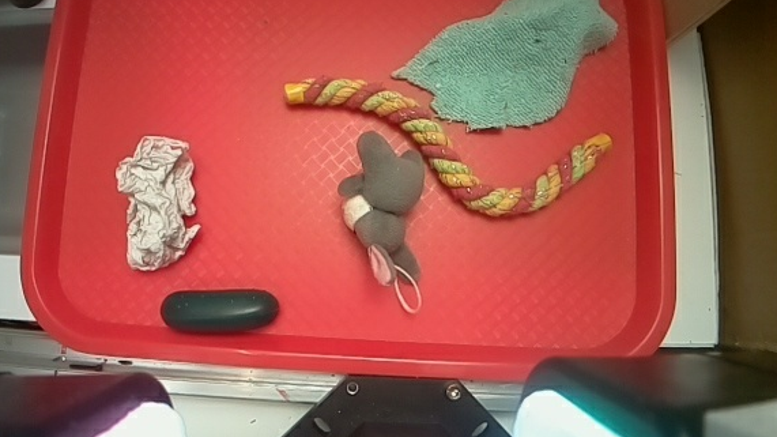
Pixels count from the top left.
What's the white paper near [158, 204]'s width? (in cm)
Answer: About 4.0 cm across.
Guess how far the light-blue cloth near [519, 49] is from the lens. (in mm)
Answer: It's 286 mm away.
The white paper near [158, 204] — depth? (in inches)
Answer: Somewhere near 10.0 in.
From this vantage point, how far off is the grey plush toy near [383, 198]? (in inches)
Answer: 10.0 in, roughly.
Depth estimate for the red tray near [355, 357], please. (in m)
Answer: I'd estimate 0.270 m.
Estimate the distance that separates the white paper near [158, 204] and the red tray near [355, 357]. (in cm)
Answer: 14.6 cm
